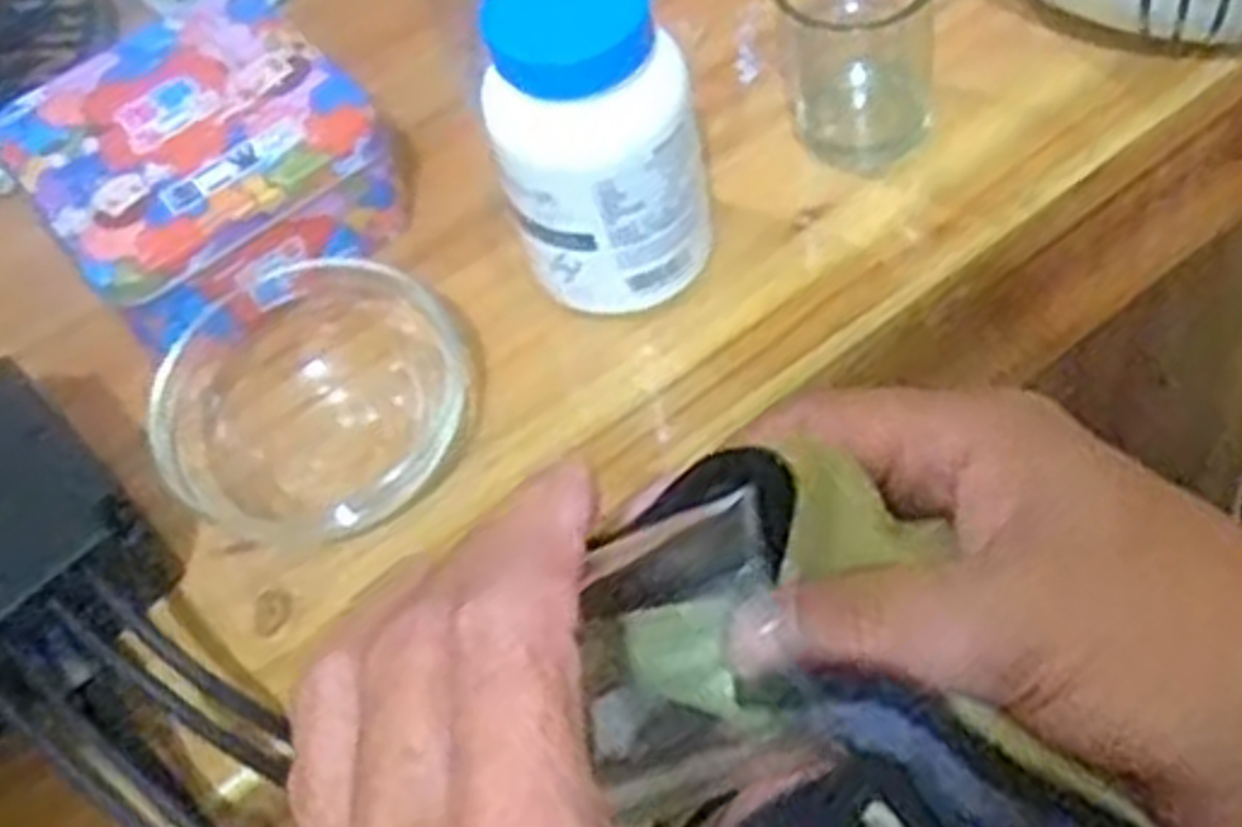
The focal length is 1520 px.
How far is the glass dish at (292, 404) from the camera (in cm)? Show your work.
Endpoints: (146, 404), (477, 404)
True size ≈ 9.9 cm
Apparent size = 477 - 146 = 331 px
Depth = focal length × true size / apparent size = 1520 × 9.9 / 331 = 45.5 cm
